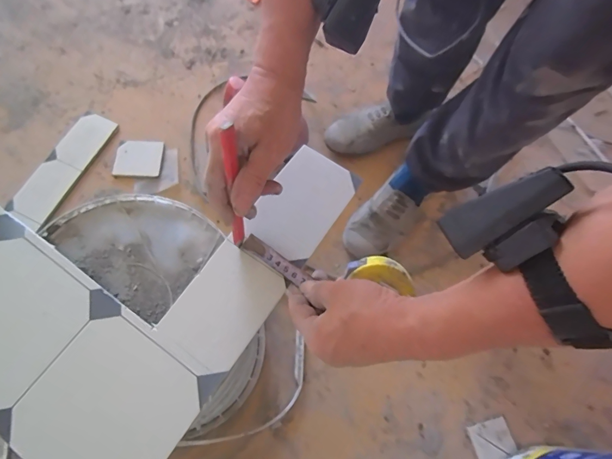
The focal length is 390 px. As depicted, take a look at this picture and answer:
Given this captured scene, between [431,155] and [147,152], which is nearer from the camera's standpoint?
[431,155]

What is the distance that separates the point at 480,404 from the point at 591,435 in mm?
190

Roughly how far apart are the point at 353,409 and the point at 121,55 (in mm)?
955

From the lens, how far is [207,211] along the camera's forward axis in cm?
79.0

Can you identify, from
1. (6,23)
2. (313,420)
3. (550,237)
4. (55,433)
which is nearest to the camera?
(550,237)

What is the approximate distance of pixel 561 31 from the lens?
44.0 cm

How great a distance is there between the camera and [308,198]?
41.5cm

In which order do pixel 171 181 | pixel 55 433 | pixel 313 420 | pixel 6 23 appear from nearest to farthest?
pixel 55 433, pixel 313 420, pixel 171 181, pixel 6 23

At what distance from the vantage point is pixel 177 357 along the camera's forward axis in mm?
350

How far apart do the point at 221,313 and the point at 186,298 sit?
0.123ft

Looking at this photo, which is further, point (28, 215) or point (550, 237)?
point (28, 215)

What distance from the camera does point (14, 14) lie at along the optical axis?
3.171ft

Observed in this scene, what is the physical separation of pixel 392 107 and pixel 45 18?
0.903 m

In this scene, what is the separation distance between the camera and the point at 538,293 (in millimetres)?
236

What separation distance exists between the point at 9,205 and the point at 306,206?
0.694 metres

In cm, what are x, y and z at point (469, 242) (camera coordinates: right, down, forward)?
(9.9, 0.8, 25.0)

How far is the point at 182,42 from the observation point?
97.1 centimetres

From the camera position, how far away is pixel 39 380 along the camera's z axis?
1.065 feet

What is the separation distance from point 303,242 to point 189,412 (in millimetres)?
189

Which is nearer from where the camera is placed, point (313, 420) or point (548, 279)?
point (548, 279)

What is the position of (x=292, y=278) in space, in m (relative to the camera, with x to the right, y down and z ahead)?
(-0.014, 0.049, 0.390)

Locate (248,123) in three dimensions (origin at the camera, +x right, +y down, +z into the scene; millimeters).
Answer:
(-47, -84, 308)

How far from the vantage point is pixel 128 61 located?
927 mm
